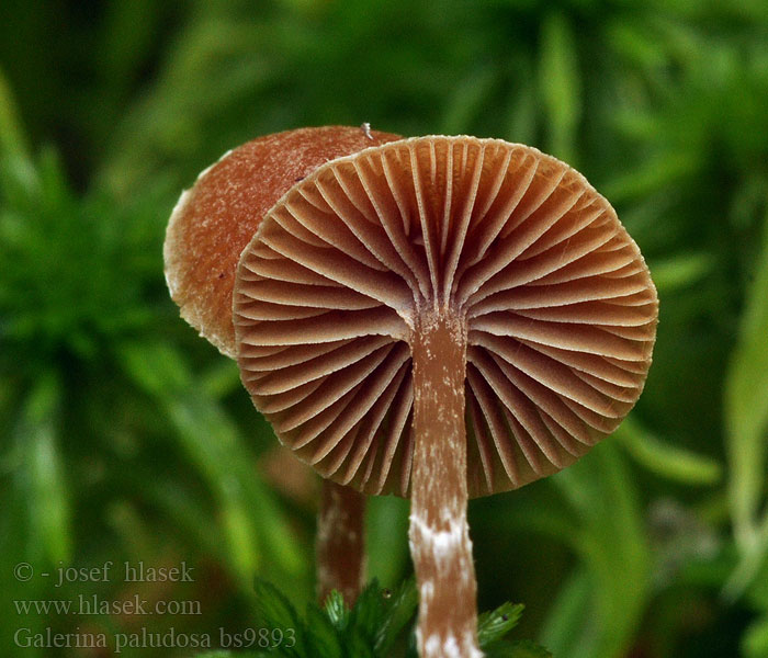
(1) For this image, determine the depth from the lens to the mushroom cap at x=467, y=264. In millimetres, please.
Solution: 66 millimetres.
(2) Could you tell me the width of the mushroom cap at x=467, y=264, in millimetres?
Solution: That'd be about 20 millimetres.
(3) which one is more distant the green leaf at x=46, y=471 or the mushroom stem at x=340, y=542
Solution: Farther: the green leaf
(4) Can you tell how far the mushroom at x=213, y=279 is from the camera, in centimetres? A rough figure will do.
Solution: Estimated at 7 centimetres.
